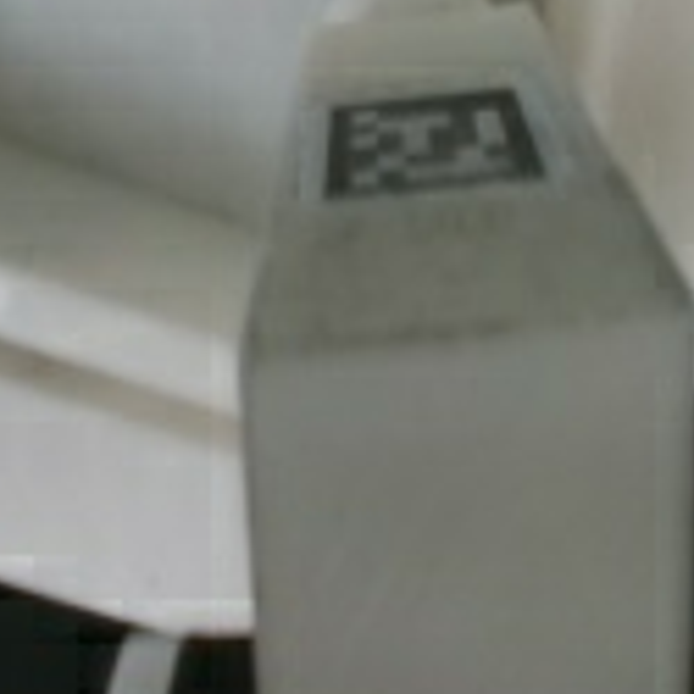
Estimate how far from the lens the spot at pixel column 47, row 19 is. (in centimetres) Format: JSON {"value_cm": 14.7}
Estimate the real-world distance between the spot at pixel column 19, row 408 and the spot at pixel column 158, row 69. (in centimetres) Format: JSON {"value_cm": 3.8}
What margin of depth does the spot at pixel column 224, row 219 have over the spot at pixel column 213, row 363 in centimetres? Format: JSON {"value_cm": 2.2}
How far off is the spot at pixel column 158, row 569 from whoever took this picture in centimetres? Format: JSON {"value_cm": 14.1}
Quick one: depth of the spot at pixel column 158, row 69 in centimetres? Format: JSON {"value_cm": 14.8}
